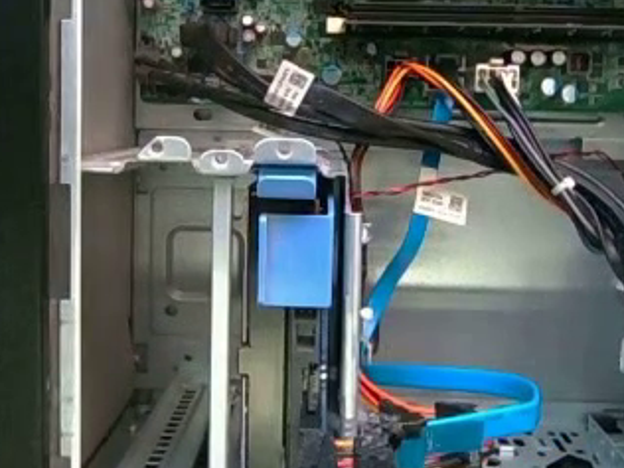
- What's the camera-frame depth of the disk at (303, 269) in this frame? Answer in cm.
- ~22.4 cm.
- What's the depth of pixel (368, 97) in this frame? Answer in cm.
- ~35.2 cm.
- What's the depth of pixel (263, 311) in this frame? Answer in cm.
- ~22.9 cm.
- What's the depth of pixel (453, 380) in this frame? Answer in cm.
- ~25.2 cm.
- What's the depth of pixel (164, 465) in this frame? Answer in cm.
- ~29.1 cm.
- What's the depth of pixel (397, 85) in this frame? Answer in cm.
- ~31.8 cm.
